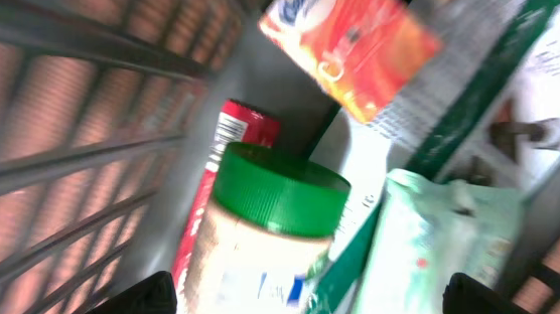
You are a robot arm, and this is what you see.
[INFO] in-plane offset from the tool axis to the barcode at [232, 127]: 4.2 cm to the left; 1.5 cm up
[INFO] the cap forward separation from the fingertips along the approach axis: 4.8 cm
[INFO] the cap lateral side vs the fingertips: Left
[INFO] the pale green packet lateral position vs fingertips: 7.6 cm to the right
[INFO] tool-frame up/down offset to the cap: 0.7 cm up
